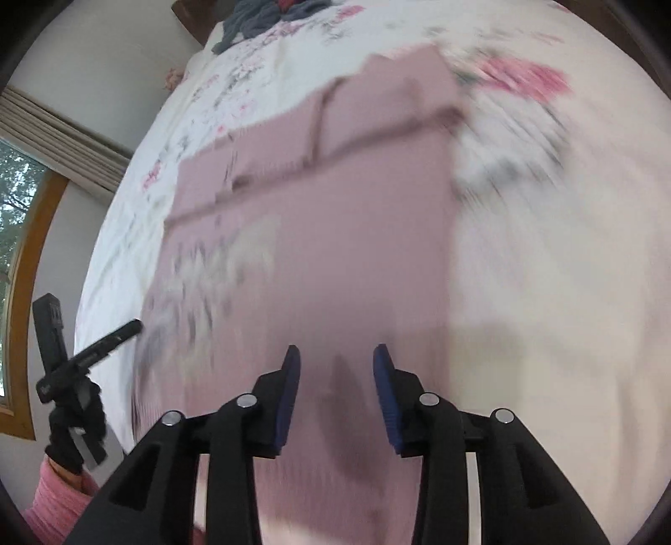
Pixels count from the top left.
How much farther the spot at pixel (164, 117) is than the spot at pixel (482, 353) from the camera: 23 inches.
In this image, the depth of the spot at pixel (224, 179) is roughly 13 inches.
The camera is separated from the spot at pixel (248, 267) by 10 inches.
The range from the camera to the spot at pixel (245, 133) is 14 inches.
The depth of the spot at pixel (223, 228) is 12 inches.
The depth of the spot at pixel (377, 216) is 7 inches.
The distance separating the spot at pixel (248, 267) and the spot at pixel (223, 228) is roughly 4 inches.
